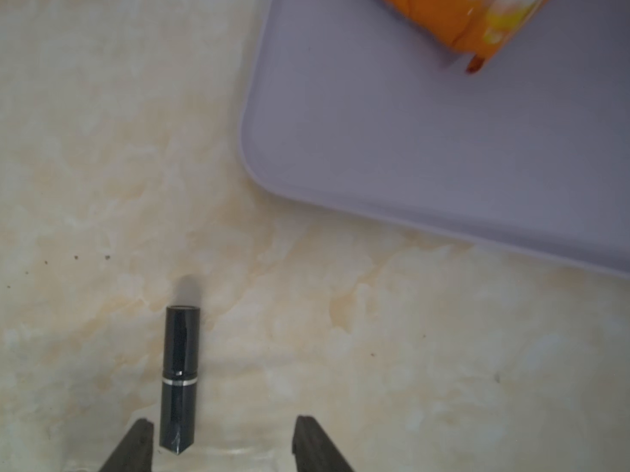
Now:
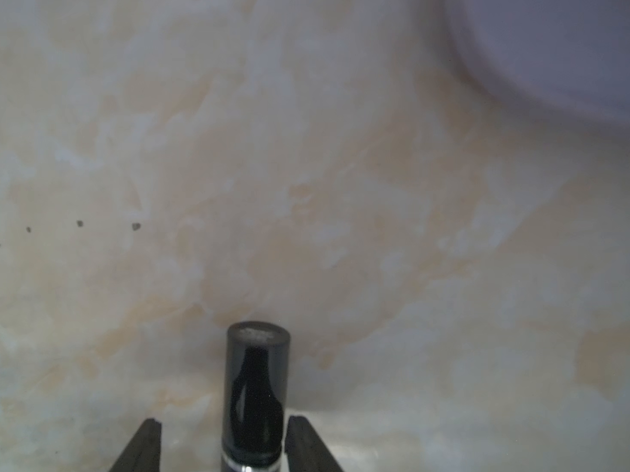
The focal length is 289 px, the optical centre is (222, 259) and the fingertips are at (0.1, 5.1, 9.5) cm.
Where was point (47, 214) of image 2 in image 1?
[57, 253]
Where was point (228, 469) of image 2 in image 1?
[167, 386]
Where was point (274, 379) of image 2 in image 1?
[190, 327]
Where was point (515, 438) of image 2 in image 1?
[309, 360]
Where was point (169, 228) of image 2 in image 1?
[125, 257]
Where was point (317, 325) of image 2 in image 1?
[204, 306]
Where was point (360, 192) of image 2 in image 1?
[219, 234]
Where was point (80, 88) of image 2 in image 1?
[80, 187]
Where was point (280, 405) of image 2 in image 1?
[194, 344]
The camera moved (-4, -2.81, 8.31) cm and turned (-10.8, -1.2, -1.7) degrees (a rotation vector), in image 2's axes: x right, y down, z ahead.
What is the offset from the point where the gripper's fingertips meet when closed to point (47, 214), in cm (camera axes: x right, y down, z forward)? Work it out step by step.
In image 1: (57, 253)
Lens distortion: small, but non-square pixels can throw off triangulation
Depth ≈ 11.2 cm
Right of the camera = (x − centre x) × depth / focal length = (47 − 222) × 11.2 / 289 = -6.8 cm
Down from the camera = (y − centre y) × depth / focal length = (214 − 259) × 11.2 / 289 = -1.7 cm
Offset = (right, down, depth) − fingertips = (-6.8, -1.7, 11.2) − (0.1, 5.1, 9.5) = (-6.9, -6.8, 1.7) cm
Between the fingers? no
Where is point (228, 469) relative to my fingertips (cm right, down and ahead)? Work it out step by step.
In image 1: (167, 386)
Lens distortion: small
Without the rotation = (167, 386) rotated by (10.8, 1.2, 1.7) degrees = (174, 324)
Disparity in y = 324 − 469 = -145 px
Pixels from centre = 324 − 259 = 65 px
Depth = (focal length × move down − pixels from centre × move ahead) / disparity = (289 × (-2.81) − 65 × 8.31) / (-145) = (-812.09 − 540.15) / (-145) = -1352.24 / (-145) = 9.3 cm
Right of the camera ≈ 0.2 cm
Down from the camera ≈ 6.3 cm
Offset = (right, down, depth) − fingertips = (0.2, 6.3, 9.3) − (0.1, 5.1, 9.5) = (0.1, 1.2, -0.2) cm
Between the fingers? maybe
